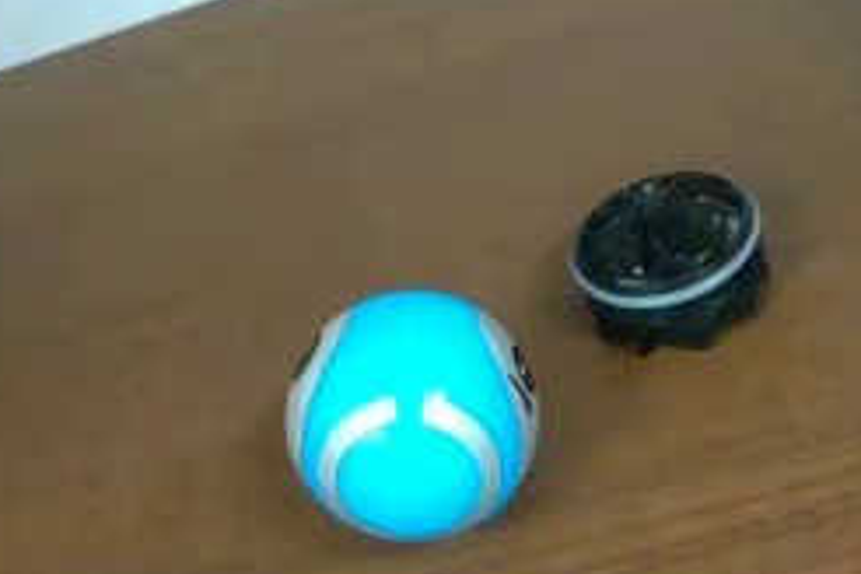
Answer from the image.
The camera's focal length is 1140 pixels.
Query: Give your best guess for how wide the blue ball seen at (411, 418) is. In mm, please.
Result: About 57 millimetres
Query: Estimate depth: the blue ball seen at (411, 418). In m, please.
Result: About 0.250 metres
